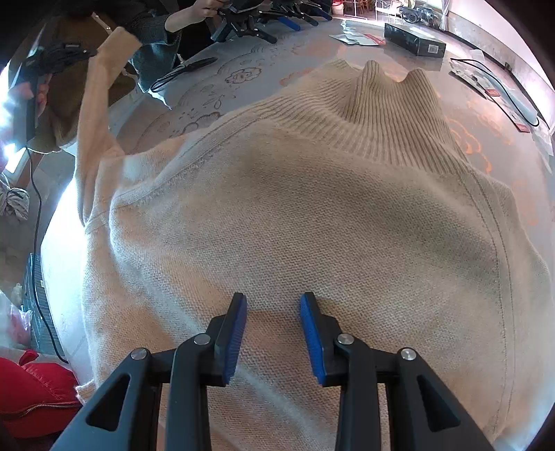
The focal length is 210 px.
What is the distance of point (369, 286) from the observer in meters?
0.107

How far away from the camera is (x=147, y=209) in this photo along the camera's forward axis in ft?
0.491

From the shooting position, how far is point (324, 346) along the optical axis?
0.073 meters

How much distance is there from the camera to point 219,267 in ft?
0.403

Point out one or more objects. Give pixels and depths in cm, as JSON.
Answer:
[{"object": "sweater", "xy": [312, 208], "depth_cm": 12.4}]

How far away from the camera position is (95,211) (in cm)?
16.5

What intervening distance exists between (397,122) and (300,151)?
0.352 feet

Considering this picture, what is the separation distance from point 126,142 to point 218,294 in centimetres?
31.9

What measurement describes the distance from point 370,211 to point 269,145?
8.2 cm

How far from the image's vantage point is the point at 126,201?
15.7 cm

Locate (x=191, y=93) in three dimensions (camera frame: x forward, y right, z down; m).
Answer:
(0.257, -0.128, -0.233)

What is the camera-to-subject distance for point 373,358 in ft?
0.202

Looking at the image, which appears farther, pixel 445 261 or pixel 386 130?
pixel 386 130

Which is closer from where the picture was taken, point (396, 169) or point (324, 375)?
point (324, 375)

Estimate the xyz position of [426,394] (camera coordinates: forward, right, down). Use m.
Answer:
(0.044, 0.052, 0.052)

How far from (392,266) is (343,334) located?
56 mm

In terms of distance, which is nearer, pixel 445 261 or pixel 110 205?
pixel 445 261

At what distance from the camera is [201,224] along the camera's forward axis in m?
0.134
